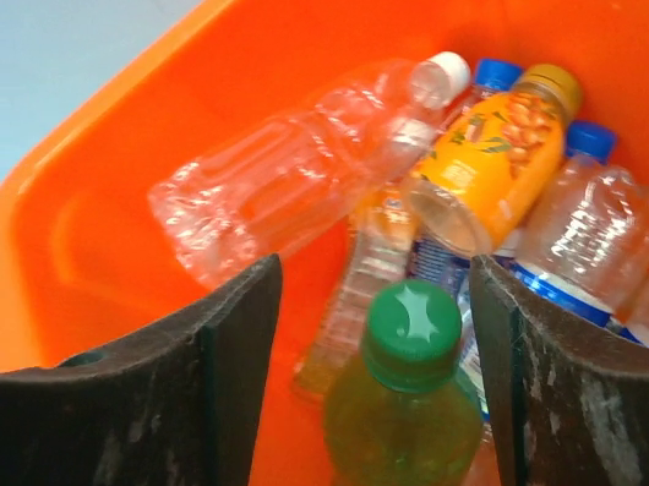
(1) To reach the stray bottle seen at column 265, row 194 starting at the orange bottle seen at column 485, row 170, which would be the wrong way to move in the image, right or left?
Solution: right
(2) If the stray bottle seen at column 265, row 194 drifted to the left in the image and the orange bottle seen at column 485, row 170 didn't move, would the two get closer horizontally?
Solution: no
